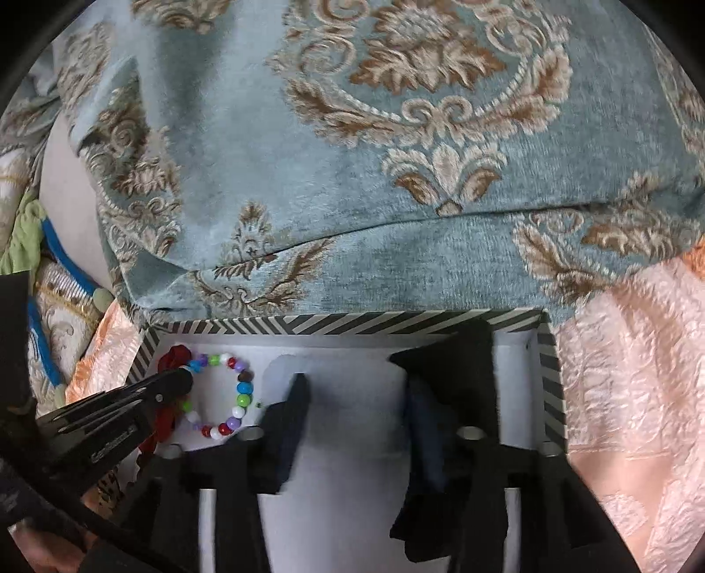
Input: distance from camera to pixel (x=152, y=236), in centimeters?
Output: Around 24.8 cm.
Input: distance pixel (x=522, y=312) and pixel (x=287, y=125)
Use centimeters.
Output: I'd say 19.4 cm.
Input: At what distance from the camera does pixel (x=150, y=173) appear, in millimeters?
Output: 218 mm or so.
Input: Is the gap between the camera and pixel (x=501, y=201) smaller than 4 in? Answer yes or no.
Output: No
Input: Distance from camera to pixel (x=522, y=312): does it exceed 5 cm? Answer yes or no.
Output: Yes
